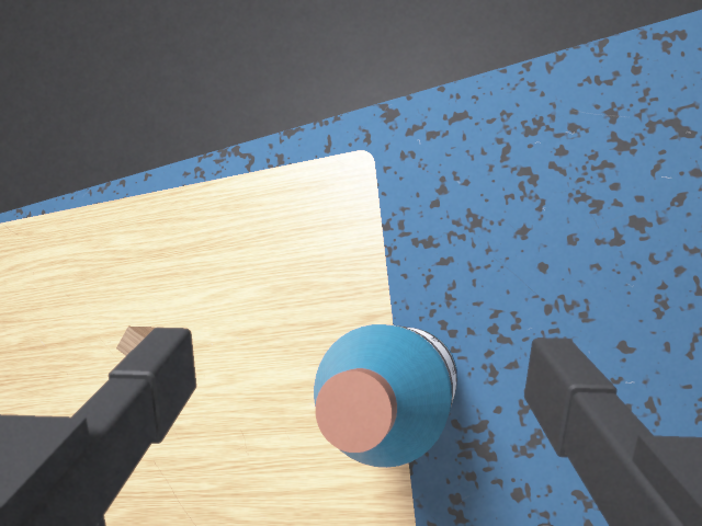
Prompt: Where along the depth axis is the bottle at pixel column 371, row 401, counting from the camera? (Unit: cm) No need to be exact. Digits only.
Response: 17

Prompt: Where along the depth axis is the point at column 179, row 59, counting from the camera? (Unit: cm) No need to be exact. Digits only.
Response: 137

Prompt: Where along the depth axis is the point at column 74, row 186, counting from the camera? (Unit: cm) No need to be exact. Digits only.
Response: 139

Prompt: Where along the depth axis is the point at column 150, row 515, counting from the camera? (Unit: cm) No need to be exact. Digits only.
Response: 37

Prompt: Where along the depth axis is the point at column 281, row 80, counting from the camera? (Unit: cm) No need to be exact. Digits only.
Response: 126

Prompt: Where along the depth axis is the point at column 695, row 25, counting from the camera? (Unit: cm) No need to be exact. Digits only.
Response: 32

